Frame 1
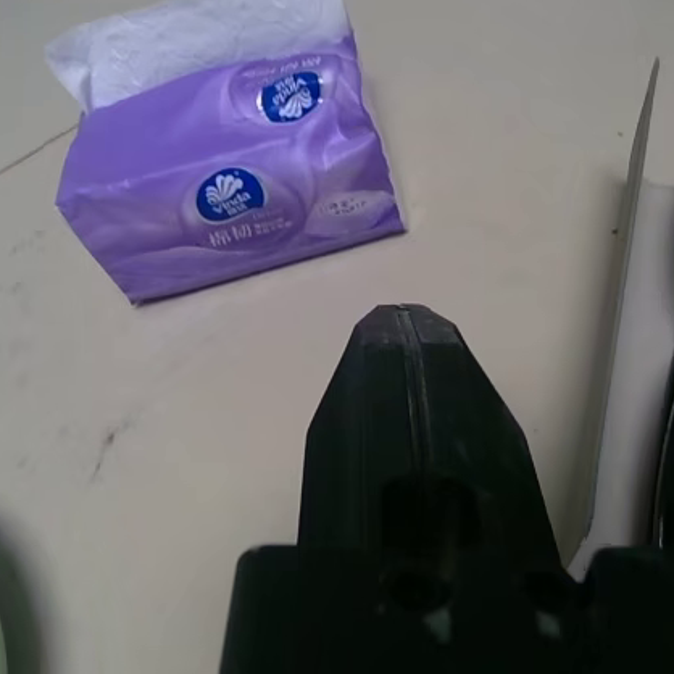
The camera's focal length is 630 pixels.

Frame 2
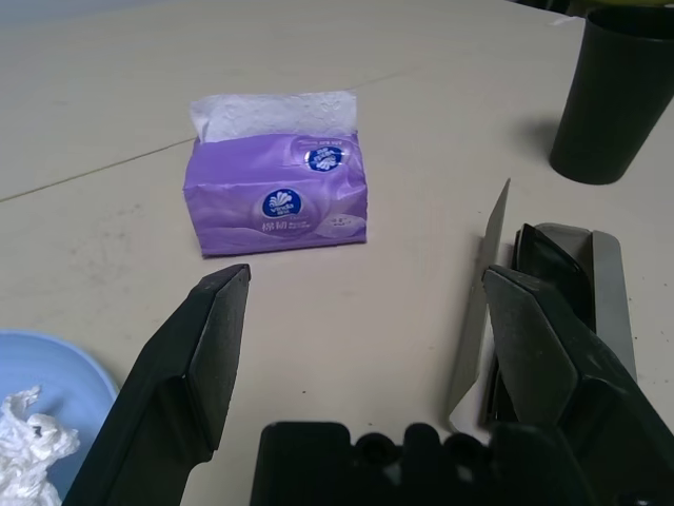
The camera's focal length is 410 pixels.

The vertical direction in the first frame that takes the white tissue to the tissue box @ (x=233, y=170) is down.
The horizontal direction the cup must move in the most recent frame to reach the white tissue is left.
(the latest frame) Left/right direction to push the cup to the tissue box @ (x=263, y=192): left.
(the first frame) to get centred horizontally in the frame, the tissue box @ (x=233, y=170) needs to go right.
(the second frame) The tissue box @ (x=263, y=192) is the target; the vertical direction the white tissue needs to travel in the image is down.
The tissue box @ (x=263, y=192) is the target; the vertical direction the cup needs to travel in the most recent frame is down.
